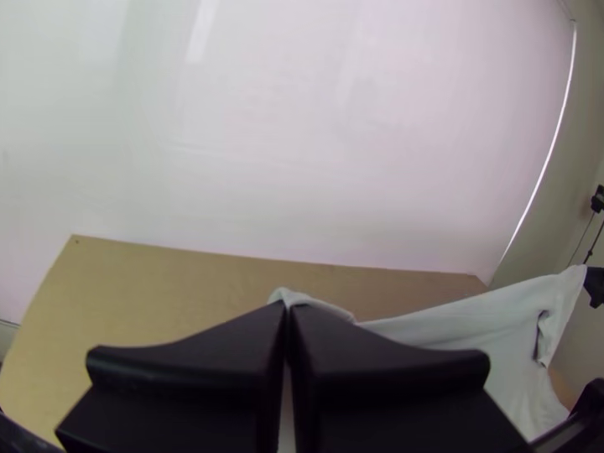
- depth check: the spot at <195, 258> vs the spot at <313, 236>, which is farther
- The spot at <313, 236>.
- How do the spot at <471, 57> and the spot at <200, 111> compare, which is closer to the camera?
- The spot at <200, 111>.
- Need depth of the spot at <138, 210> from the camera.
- 51.2 centimeters.
